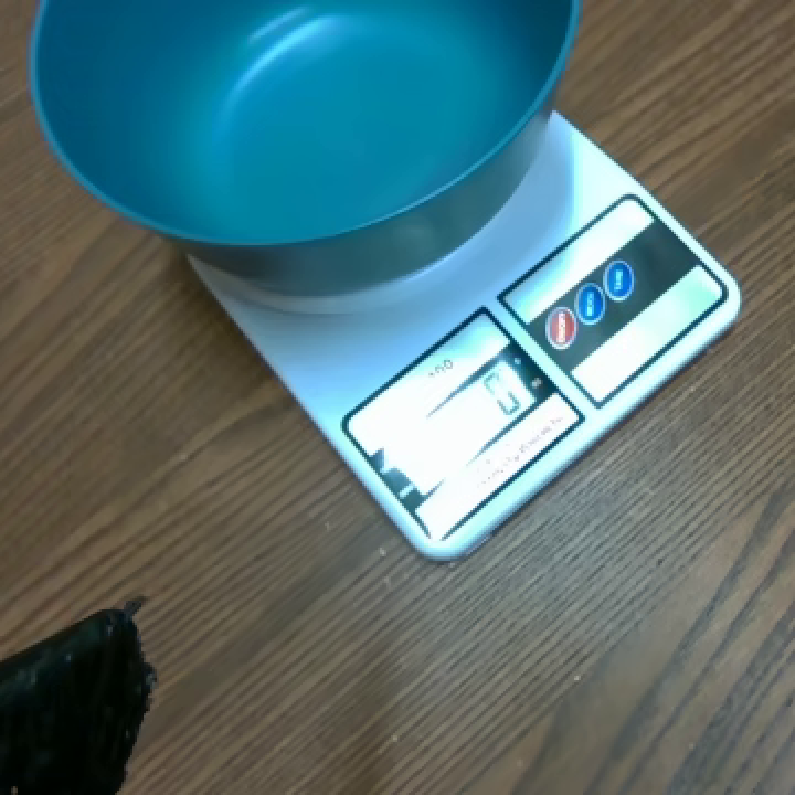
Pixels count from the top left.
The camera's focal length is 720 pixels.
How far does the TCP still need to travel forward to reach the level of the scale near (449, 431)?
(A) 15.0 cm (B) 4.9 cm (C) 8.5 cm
A
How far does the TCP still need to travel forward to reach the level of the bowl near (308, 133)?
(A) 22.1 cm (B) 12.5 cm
A
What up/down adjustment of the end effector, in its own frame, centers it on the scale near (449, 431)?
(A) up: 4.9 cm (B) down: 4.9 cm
B
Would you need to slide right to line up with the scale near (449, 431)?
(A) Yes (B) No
B
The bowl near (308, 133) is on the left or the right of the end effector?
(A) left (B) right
A
